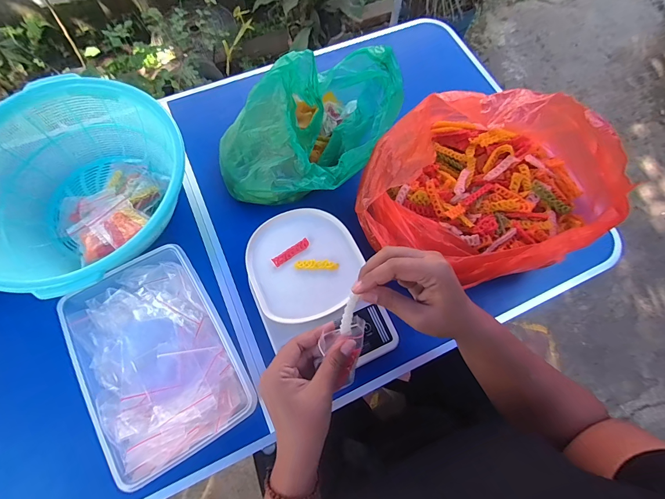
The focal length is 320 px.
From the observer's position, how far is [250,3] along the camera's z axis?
53.85 inches

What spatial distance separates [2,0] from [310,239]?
1.791 metres

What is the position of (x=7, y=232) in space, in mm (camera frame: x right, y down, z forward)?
(-457, -23, 454)

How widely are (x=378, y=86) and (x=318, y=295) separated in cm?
33.9

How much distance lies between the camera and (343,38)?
4.653 feet

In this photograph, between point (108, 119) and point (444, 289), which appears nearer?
point (444, 289)

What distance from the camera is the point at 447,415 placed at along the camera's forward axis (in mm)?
488

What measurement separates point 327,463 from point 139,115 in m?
0.580

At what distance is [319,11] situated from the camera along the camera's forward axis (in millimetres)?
1304

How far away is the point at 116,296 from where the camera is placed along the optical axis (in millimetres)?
400

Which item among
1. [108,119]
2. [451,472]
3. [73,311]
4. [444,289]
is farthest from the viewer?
[108,119]

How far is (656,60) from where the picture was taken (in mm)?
1566

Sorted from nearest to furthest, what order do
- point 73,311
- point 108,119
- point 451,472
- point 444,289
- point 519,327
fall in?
point 444,289, point 73,311, point 451,472, point 108,119, point 519,327

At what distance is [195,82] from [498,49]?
1.488m

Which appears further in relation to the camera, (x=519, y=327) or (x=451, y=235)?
(x=519, y=327)

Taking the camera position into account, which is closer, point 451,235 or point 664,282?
point 451,235

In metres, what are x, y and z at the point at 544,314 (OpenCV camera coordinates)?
(0.747, 0.228, 1.140)

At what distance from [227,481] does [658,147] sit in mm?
2080

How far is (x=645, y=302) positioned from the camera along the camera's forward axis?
113.6cm

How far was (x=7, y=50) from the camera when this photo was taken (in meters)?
1.025

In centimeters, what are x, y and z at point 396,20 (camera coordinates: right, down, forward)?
(28.2, -101.0, 142.1)

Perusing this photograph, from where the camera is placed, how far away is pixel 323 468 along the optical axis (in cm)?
45.4

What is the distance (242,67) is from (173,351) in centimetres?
147.0
